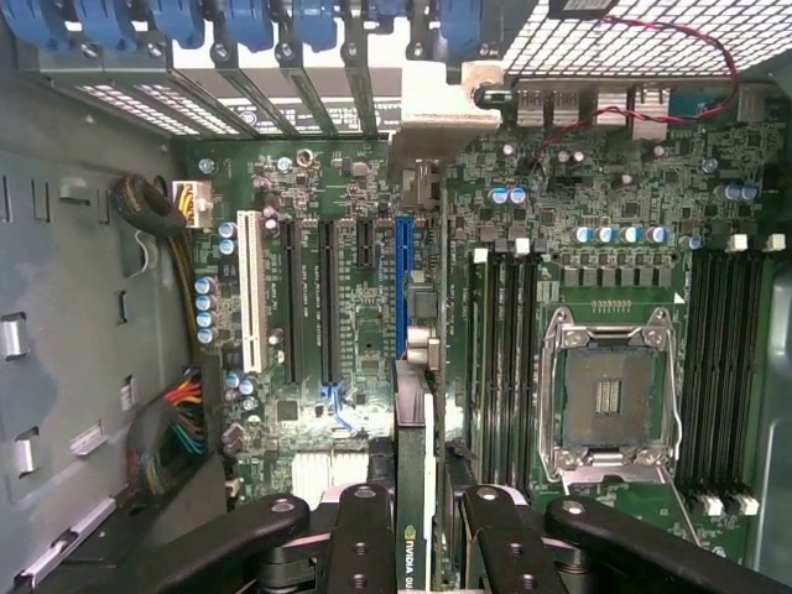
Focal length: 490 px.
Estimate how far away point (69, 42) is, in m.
0.146
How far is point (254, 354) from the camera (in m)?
0.261
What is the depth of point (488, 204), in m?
0.263
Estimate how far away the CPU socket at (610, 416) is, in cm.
27.8
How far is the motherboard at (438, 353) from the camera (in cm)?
27.6
